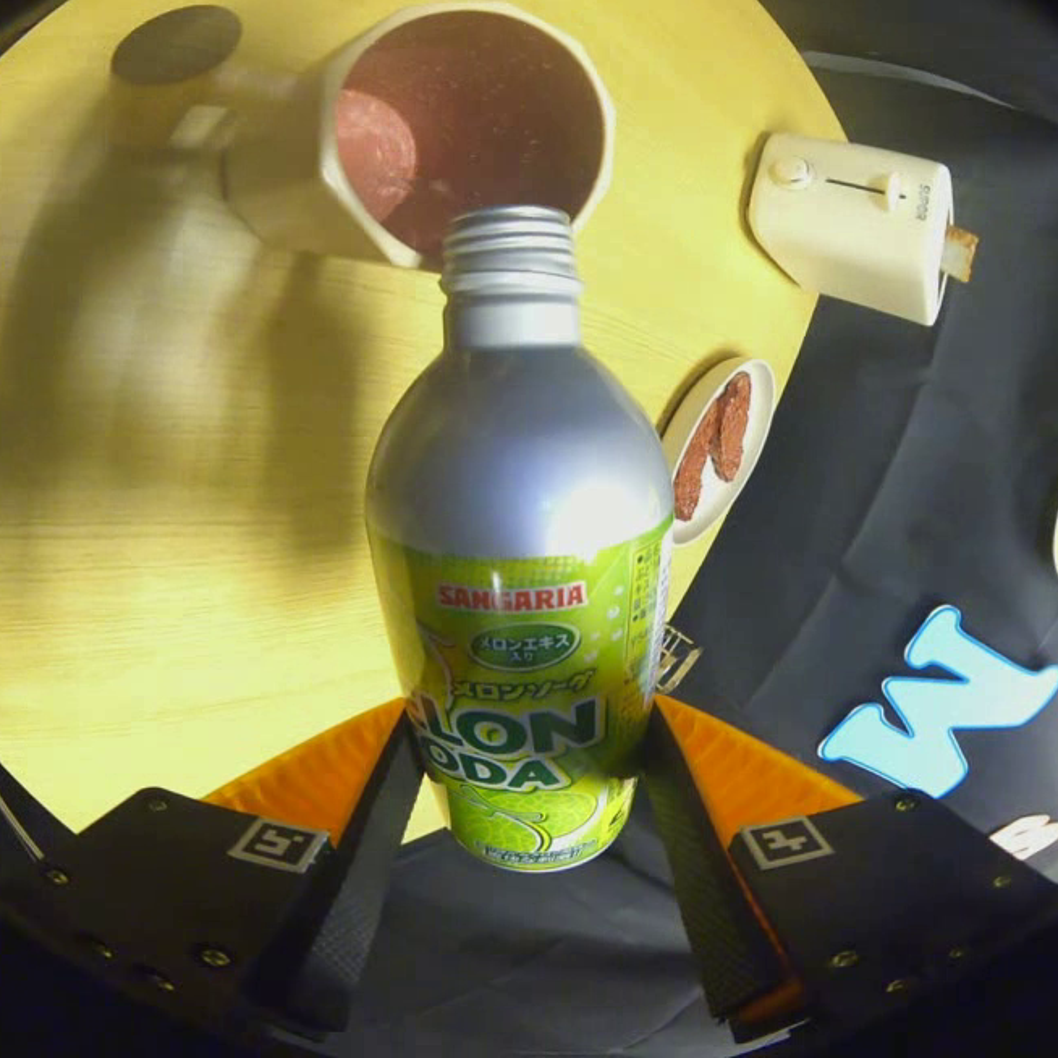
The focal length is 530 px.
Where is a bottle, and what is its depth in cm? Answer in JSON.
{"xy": [515, 469], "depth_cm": 8.6}
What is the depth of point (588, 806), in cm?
11.4
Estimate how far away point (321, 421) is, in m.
0.24
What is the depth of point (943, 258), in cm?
32.3
